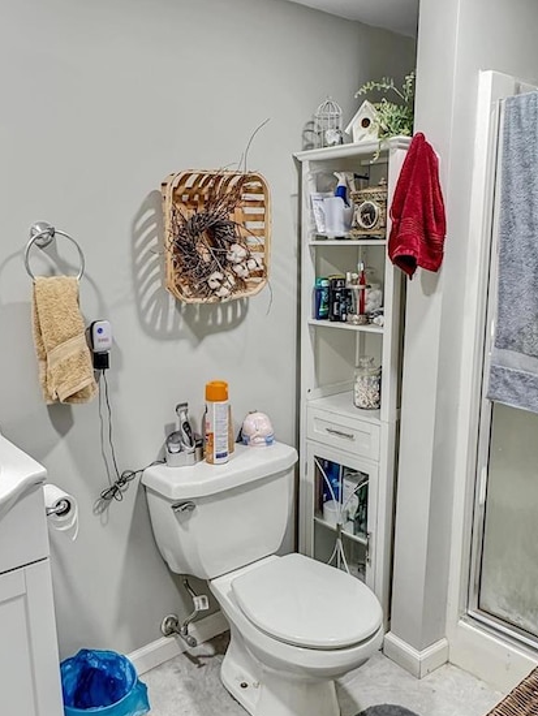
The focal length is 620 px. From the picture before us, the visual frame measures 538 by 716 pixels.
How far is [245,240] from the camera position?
2.03m

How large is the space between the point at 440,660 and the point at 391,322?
1191 mm

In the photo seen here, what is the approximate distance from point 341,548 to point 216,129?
1.64 m

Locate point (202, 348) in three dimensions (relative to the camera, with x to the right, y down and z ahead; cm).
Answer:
(-23, -3, 209)

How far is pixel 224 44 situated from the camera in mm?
1985

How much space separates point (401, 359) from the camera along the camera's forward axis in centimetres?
210

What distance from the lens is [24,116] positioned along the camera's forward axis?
1.60m

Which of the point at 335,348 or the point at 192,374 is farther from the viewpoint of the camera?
the point at 335,348

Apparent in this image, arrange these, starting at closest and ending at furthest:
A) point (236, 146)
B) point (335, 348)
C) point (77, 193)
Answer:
point (77, 193) < point (236, 146) < point (335, 348)

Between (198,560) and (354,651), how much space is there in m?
0.54

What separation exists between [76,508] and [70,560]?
0.16m

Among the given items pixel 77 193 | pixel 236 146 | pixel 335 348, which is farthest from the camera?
pixel 335 348

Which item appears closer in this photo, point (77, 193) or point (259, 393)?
point (77, 193)

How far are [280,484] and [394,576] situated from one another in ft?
1.73

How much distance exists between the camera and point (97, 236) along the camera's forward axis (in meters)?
1.78

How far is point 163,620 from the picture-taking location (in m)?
2.12

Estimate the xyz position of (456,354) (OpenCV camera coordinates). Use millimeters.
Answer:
(595, -10, 2017)

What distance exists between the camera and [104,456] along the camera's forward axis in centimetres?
188

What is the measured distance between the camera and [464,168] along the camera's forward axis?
75.4 inches

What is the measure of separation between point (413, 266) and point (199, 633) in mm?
1487

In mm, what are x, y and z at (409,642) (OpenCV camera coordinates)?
(477, 975, 2146)

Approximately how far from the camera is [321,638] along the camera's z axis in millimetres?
1655

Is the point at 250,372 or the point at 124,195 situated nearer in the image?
the point at 124,195
